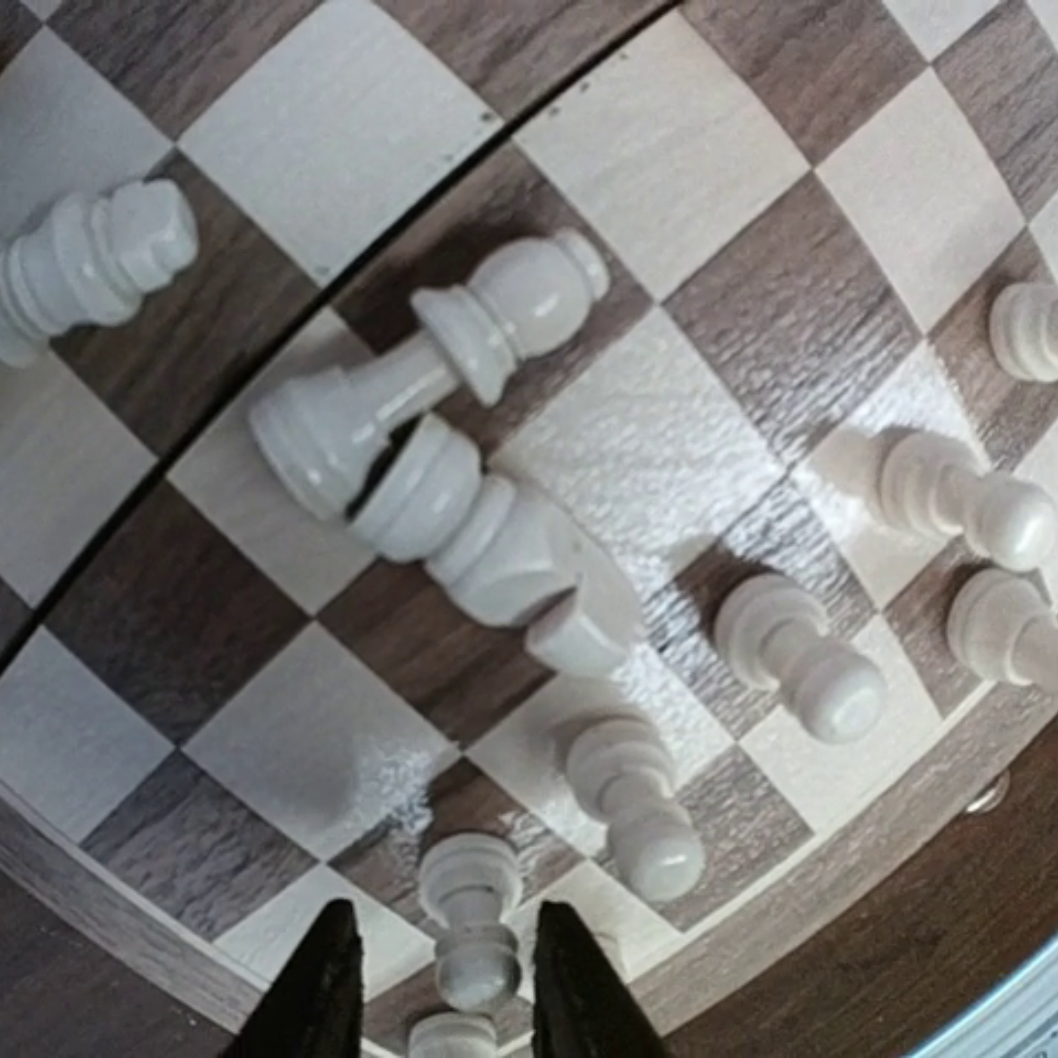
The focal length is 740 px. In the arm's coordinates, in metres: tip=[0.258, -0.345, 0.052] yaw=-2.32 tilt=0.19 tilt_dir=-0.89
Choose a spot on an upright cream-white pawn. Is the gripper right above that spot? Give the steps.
Upright cream-white pawn: at (472, 922)
Going straight down, the gripper lands at: (450, 924)
Offset right in the image: about 0.003 m
Offset up in the image: about -0.004 m
Image right, in the arm's axes = (cos(yaw), sin(yaw)) = (cos(-2.32), sin(-2.32)) = (-0.681, -0.732)
Image up, in the arm's axes = (-sin(yaw), cos(yaw)) = (0.732, -0.681)
Move = offset right * image right + offset up * image up = 0.003 * (-0.681, -0.732) + (-0.004) * (0.732, -0.681) = (-0.005, 0.001) m
New position = tip + move = (0.258, -0.345) + (-0.005, 0.001) = (0.253, -0.344) m
Length of the move = sqrt((-0.005)^2 + 0.001^2) = 0.005 m
Lined up (within 0.02 m)? 0.005 < 0.02, so yes
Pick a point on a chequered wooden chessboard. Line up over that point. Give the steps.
Chequered wooden chessboard: at (316, 133)
Going straight down, the gripper lands at: (450, 924)
Offset right in the image: about -0.016 m
Offset up in the image: about 0.104 m
Image right, in the arm's axes = (cos(yaw), sin(yaw)) = (cos(-2.32), sin(-2.32)) = (-0.681, -0.732)
Image up, in the arm's axes = (-sin(yaw), cos(yaw)) = (0.732, -0.681)
Move = offset right * image right + offset up * image up = -0.016 * (-0.681, -0.732) + 0.104 * (0.732, -0.681) = (0.087, -0.059) m
New position = tip + move = (0.258, -0.345) + (0.087, -0.059) = (0.345, -0.404) m
Length of the move = sqrt(0.087^2 + (-0.059)^2) = 0.105 m
Already lined up (within 0.02 m)? 0.105 >= 0.02, so no
